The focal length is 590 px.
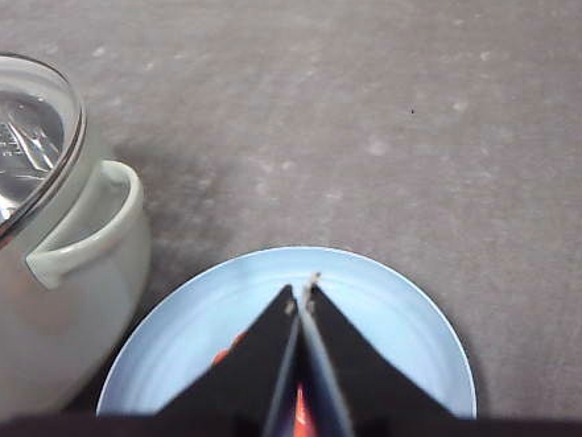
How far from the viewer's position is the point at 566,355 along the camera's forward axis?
33.5cm

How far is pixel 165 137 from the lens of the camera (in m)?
0.537

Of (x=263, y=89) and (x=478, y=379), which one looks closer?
(x=478, y=379)

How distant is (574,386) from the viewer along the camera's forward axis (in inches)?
12.73

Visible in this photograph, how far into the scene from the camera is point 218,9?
703mm

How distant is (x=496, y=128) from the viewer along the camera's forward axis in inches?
18.70

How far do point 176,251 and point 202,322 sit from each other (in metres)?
0.076

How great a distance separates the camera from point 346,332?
0.106 metres

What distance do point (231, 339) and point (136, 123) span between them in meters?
0.269

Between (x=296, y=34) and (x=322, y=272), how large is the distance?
13.44 inches

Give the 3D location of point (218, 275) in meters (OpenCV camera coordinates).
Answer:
(-0.047, 0.036, 0.386)

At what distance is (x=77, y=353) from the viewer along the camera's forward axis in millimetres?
324

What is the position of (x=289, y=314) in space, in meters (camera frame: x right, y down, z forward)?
(0.000, 0.018, 0.111)

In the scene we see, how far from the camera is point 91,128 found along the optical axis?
33.6 cm

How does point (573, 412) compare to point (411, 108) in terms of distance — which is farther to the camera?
point (411, 108)

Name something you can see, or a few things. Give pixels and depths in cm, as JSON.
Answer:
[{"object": "blue plate", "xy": [396, 321], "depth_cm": 35.8}]

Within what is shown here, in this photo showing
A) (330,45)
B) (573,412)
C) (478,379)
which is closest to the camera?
(573,412)

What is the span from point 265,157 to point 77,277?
0.226 m
